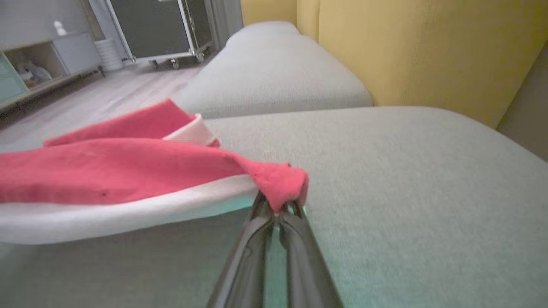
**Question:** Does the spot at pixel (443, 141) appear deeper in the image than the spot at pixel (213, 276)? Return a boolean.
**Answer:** True

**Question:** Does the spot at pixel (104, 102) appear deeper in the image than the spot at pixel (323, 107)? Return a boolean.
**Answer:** True

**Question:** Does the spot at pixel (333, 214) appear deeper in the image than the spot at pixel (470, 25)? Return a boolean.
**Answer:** False

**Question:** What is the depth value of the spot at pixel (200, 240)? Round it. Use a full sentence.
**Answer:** The picture puts the spot at pixel (200, 240) at a depth of 18 centimetres.

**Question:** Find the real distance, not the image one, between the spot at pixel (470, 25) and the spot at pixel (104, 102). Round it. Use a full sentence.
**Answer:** In the real scene, the spot at pixel (470, 25) and the spot at pixel (104, 102) are separated by 220 centimetres, point to point.

